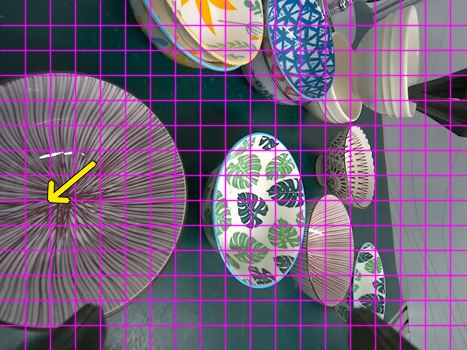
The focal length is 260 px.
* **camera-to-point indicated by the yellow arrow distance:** 15 cm
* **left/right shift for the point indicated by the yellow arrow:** 10 cm to the left
